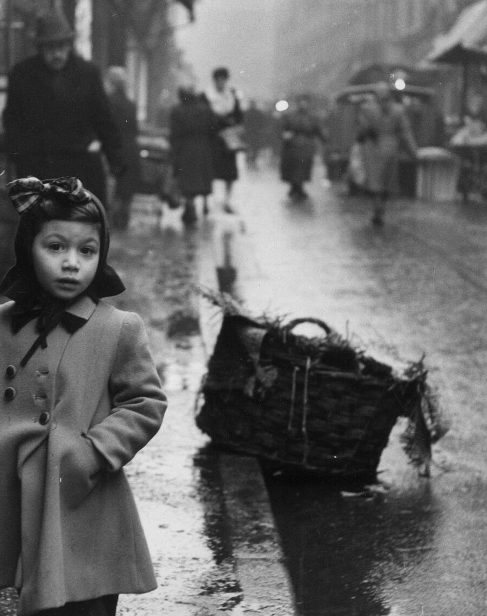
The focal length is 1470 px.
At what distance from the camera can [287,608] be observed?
4101mm

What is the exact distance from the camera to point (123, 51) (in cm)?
2533

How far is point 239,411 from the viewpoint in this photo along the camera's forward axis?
18.9 feet

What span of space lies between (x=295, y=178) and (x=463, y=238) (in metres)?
7.77

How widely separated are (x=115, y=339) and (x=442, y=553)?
208 cm

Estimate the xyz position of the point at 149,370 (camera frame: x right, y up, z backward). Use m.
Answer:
(-0.20, -0.13, -3.15)

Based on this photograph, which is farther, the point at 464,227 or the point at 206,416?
the point at 464,227

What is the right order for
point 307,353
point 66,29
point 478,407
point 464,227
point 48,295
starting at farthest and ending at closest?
point 464,227 → point 66,29 → point 478,407 → point 307,353 → point 48,295

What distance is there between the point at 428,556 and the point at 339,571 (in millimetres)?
347

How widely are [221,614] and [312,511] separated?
1320 mm

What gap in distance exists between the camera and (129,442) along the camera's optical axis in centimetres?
305

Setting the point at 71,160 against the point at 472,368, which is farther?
the point at 71,160

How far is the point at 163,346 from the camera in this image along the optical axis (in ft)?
27.6

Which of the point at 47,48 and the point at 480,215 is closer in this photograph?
the point at 47,48

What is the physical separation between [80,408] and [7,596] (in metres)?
1.32

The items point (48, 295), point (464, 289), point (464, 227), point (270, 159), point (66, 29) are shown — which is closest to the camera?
point (48, 295)

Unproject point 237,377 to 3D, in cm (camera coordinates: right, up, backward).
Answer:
(-2, -27, -573)

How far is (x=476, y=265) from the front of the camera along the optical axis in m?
13.8

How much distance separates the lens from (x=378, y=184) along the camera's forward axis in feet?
63.0

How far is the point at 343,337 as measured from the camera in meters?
5.79

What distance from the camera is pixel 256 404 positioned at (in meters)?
5.67

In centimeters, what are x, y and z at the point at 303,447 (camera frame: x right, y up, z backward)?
(23, -53, -559)

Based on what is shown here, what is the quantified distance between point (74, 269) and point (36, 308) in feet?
0.47
